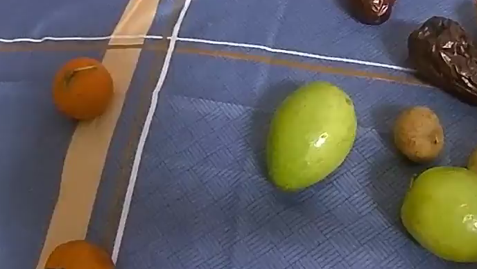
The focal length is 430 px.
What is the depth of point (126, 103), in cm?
24.1
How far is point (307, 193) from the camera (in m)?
0.201
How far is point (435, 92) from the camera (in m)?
0.214
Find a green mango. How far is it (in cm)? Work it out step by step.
Location: (310, 137)
Endpoints: (292, 190), (328, 83)
Size in the image = √((328 − 292)² + (190 − 83)²) = 113 px
Actual size ≈ 5.1 cm
Depth = focal length × actual size ÷ size in the image = 430 × 5.1 ÷ 113 = 19.4 cm
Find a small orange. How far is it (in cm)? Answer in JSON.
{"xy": [91, 268], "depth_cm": 17.6}
